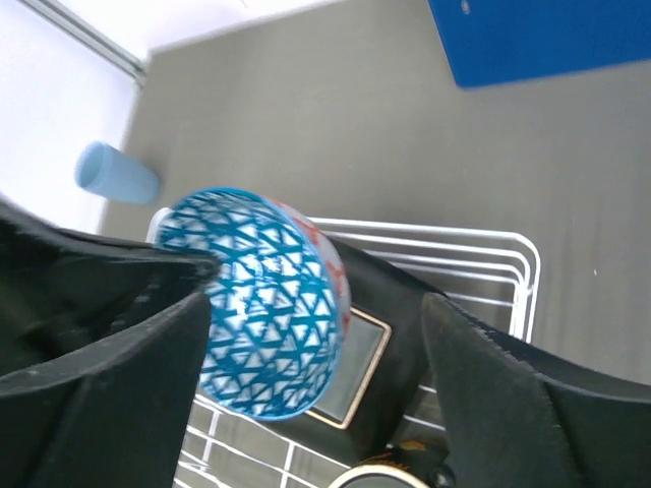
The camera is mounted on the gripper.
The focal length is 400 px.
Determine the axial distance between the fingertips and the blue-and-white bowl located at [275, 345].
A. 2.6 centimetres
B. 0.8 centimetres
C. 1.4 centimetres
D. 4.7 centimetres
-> A
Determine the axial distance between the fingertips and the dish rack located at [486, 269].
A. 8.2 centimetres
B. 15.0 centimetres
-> B
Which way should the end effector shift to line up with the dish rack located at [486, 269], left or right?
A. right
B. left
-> A
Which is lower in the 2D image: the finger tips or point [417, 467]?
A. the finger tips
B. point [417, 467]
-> B
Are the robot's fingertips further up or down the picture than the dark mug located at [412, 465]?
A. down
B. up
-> B
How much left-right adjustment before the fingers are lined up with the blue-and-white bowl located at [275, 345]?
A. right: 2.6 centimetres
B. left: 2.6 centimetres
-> B
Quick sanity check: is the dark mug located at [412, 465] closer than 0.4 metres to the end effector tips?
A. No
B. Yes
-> B
